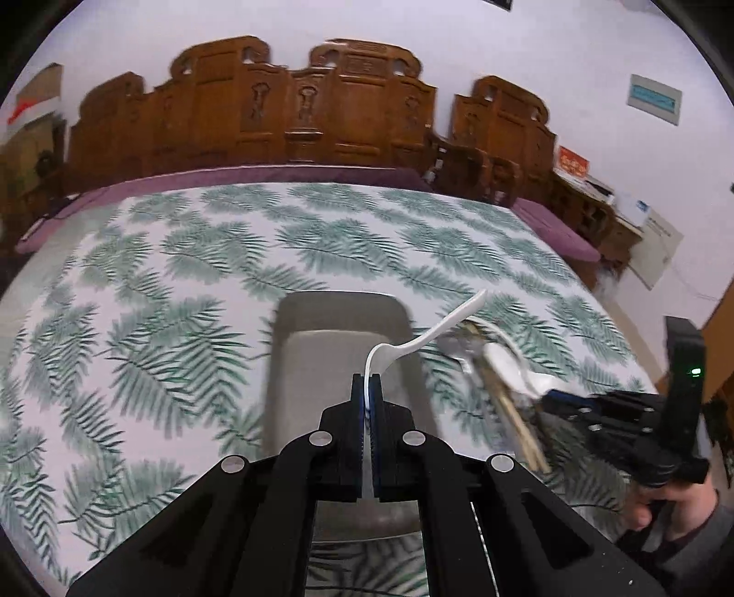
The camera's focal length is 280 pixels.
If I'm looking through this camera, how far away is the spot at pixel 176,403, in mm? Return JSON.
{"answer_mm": 208}

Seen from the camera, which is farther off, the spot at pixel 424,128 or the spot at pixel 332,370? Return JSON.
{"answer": "spot at pixel 424,128"}

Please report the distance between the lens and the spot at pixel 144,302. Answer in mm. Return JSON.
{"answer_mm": 284}

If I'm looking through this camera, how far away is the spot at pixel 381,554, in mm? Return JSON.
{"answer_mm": 150}

